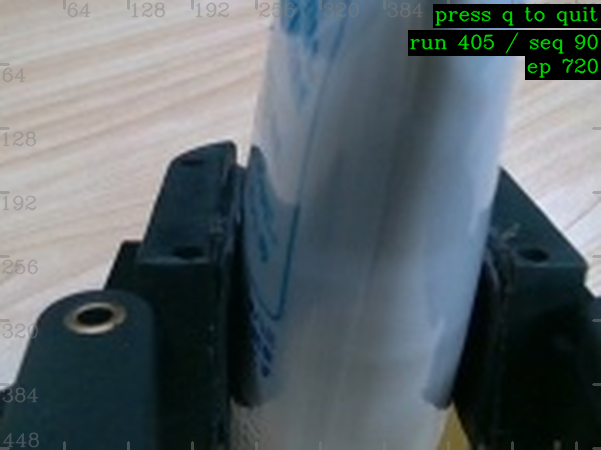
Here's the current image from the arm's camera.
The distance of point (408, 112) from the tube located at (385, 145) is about 0.4 centimetres.
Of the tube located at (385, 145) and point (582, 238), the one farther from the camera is point (582, 238).
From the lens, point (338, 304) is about 7.2 centimetres away.
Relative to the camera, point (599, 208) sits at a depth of 30.7 centimetres.
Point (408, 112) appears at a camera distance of 6.0 centimetres.
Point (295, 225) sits 7.0 centimetres from the camera.
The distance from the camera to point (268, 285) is 7.6 centimetres.
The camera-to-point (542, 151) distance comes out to 32.1 centimetres.
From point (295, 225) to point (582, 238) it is 25.3 centimetres.
